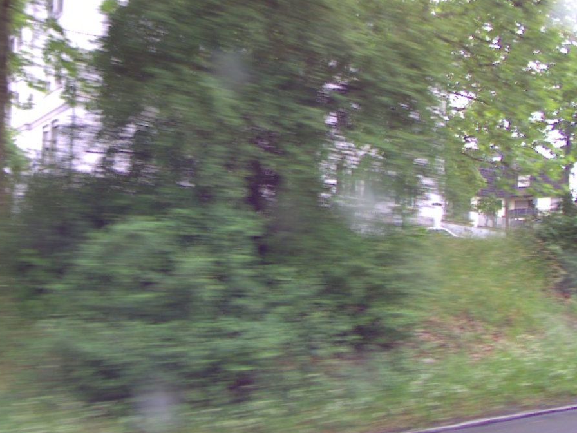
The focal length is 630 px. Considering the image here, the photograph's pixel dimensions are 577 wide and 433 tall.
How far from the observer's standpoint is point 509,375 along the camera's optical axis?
30.2 ft

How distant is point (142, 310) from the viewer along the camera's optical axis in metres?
6.36

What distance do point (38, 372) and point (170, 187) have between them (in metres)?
2.56

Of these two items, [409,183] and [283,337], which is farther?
[409,183]

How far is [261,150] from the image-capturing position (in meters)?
9.26

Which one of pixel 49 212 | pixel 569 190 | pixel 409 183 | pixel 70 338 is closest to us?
pixel 70 338

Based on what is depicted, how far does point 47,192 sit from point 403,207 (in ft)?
15.0

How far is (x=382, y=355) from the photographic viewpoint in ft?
27.2

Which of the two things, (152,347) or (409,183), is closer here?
(152,347)

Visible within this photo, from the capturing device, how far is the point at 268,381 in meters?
6.83

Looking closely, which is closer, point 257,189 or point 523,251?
point 257,189

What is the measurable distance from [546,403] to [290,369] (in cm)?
411

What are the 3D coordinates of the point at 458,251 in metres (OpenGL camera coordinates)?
(3.67, -0.77, -14.99)

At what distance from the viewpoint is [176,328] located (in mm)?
6859

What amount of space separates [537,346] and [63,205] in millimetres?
7644

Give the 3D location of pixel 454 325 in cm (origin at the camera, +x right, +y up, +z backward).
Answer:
(290, -189, -1195)

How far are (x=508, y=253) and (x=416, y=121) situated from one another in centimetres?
865

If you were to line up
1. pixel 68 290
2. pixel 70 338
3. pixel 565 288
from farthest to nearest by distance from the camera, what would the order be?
pixel 565 288
pixel 68 290
pixel 70 338

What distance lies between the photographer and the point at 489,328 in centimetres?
1238

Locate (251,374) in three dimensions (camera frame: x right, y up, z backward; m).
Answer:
(-0.41, -1.66, -6.93)

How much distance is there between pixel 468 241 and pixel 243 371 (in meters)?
11.1

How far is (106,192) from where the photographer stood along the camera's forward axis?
26.5 feet

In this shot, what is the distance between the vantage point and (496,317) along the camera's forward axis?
1317 cm
